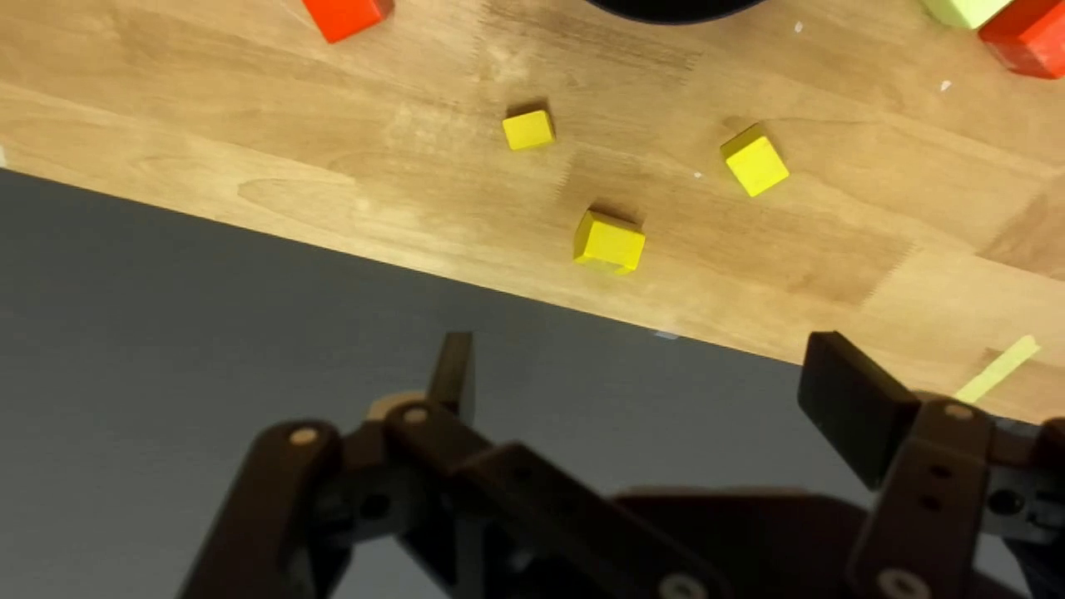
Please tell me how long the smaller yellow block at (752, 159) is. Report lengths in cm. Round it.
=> approximately 4 centimeters
